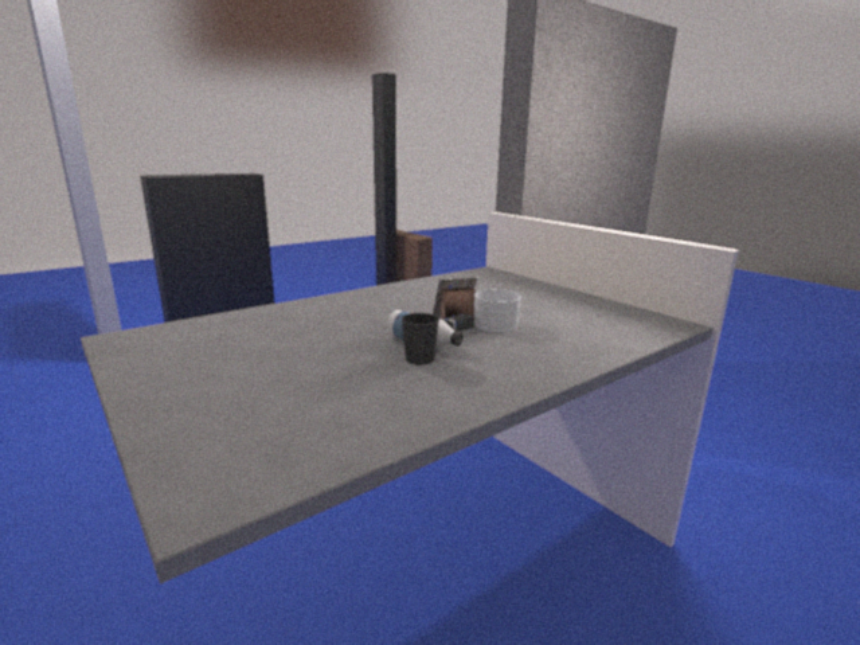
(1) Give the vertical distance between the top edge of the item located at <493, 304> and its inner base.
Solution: 7.1 cm.
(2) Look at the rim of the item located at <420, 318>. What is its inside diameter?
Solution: 6.6 cm.
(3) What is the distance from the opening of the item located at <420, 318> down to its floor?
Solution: 8.2 cm.
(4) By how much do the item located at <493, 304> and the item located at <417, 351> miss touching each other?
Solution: 18.0 cm.
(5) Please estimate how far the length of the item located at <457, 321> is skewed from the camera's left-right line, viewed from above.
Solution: 37°.
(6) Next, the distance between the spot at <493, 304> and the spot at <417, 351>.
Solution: 25.0 cm.
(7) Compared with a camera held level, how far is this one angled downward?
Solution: 19°.
